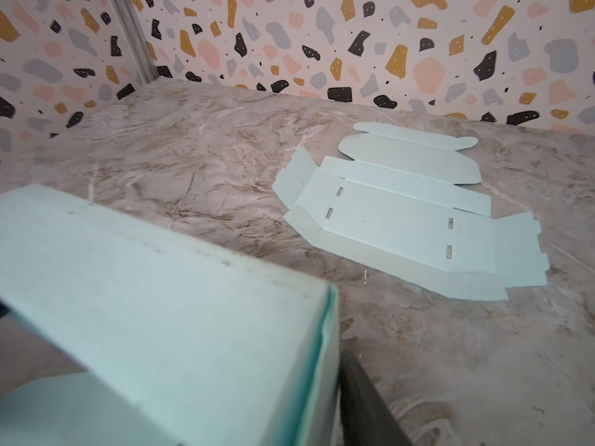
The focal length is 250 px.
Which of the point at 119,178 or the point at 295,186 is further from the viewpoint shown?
the point at 119,178

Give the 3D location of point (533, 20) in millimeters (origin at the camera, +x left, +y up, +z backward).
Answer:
(-369, 298, -391)

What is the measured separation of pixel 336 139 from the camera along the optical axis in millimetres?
449

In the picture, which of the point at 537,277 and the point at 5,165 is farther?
the point at 5,165

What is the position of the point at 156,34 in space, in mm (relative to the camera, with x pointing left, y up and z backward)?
(353, 444, -618)

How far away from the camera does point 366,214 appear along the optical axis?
327mm

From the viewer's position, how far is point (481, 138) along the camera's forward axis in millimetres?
438

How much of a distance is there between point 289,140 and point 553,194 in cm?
39.4

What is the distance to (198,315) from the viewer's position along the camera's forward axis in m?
0.060

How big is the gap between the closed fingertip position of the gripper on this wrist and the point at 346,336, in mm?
152

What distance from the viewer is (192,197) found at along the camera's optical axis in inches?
14.11

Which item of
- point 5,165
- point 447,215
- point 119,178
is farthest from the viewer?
point 5,165

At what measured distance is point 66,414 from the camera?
0.187 metres

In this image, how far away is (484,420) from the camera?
191mm

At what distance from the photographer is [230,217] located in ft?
1.086

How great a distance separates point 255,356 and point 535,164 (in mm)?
517

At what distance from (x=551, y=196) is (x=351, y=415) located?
0.435 metres

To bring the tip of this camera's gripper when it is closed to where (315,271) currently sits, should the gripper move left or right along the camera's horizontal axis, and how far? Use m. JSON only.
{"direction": "right", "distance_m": 0.021}

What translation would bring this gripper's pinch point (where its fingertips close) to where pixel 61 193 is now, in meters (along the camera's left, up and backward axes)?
(0.095, 0.061, -0.007)

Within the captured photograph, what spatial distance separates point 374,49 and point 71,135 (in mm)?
609

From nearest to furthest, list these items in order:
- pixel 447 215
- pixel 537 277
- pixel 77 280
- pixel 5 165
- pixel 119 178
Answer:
pixel 77 280 → pixel 537 277 → pixel 447 215 → pixel 119 178 → pixel 5 165

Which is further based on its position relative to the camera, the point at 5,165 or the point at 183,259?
the point at 5,165

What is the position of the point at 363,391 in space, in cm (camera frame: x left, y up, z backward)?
(-1.9, -4.5, -7.1)

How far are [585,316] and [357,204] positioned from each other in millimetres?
239

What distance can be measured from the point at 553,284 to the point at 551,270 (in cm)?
1.7

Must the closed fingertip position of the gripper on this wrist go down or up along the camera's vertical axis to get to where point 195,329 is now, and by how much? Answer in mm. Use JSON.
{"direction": "up", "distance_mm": 27}

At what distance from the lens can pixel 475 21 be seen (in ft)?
1.358
